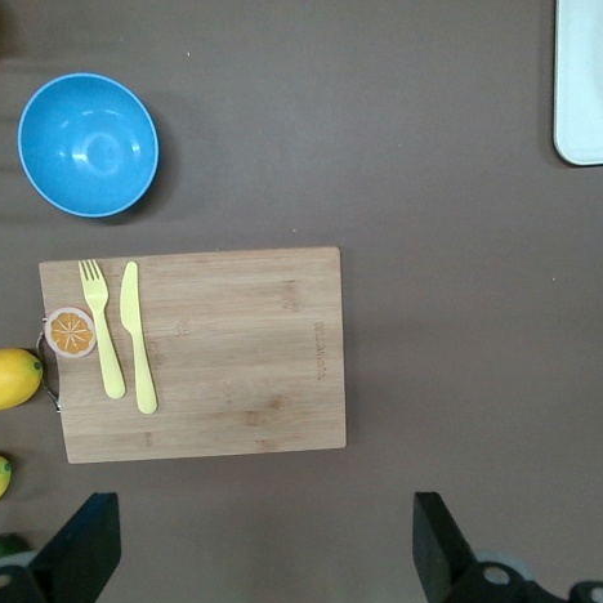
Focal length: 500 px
Operator: I'd like to know the width of the orange at <70, 327>. (Unit: centimetres) No need to be exact.
Robot: 5 cm
Operator: Width across the cutting board, please. (Unit: centimetres) No need to be exact.
Robot: 32 cm
Operator: What's the camera's distance to the blue bowl? (Unit: centimetres) No need to be exact.
Robot: 52 cm
